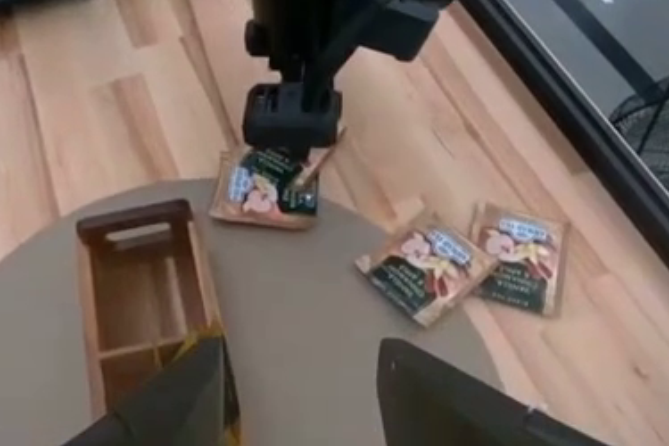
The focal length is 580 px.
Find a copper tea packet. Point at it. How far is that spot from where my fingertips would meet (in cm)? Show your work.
Where the fingertips would meet: at (307, 361), depth ≈ 10.9 cm
Copper tea packet: at (429, 268), depth ≈ 39.0 cm
Ahead = object depth - fingertip depth = 39.0 - 10.9 = 28.1 cm
Right of the fingertips ≈ 10.9 cm
Down from the fingertips ≈ -1.5 cm
Straight-line distance = √(ahead² + right² + down²) = √(28.1² + 10.9² + (-1.5)²) = 30.2 cm
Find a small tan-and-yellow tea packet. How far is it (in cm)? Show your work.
Pixel: (259, 198)
Edges: (218, 181), (317, 194)
Size in the image = √((317 - 218)² + (194 - 181)²) = 100 px
Physical size ≈ 7.3 cm
Distance = focal length · physical size / size in the image = 580 · 7.3 / 100 = 42.3 cm
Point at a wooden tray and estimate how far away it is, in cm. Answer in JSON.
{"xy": [147, 297], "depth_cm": 38.2}
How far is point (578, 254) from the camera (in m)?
0.40
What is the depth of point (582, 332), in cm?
37.4
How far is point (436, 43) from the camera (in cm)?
49.8
